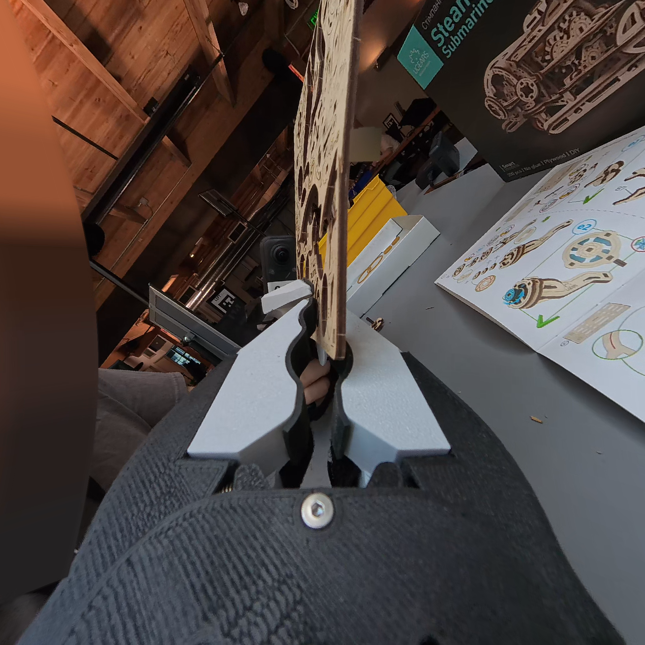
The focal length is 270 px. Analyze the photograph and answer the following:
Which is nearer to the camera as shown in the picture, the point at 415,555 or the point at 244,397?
the point at 415,555

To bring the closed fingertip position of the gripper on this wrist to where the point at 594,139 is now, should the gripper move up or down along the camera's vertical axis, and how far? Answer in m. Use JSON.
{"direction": "up", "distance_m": 0.122}

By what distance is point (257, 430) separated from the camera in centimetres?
6.9

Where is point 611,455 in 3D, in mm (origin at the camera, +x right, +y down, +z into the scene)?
(103, 47, 97)

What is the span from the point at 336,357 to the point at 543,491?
100 millimetres

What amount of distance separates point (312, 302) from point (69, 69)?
12.984ft

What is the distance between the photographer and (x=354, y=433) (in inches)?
2.73

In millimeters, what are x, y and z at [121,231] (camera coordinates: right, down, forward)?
(-3355, -1522, 4515)

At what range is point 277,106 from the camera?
15.160 feet

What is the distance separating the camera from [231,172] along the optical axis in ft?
15.601

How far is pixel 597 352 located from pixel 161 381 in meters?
0.463

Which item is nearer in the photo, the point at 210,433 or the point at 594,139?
the point at 210,433

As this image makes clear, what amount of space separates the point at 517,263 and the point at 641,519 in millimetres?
136

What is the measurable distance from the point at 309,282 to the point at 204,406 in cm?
9.9

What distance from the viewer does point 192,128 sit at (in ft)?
14.422

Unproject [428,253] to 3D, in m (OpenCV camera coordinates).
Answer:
(0.137, -0.089, 0.349)

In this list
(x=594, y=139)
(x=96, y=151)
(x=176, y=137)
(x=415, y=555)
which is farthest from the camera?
(x=176, y=137)

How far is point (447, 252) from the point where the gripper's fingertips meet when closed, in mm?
224

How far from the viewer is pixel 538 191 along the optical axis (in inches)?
9.09

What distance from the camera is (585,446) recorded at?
0.340 feet

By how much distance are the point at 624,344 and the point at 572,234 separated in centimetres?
7.5

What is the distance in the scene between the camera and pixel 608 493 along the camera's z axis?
9.1cm

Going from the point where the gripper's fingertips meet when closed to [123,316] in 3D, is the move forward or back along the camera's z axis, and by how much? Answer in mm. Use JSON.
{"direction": "forward", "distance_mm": 4802}

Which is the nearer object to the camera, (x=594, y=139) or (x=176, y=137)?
(x=594, y=139)

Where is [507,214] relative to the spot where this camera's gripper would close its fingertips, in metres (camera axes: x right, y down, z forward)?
(0.175, -0.088, 0.100)

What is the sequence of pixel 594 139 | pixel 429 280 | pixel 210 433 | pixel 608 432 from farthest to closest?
pixel 429 280 > pixel 594 139 > pixel 608 432 > pixel 210 433

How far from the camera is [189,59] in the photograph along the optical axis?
136.61 inches
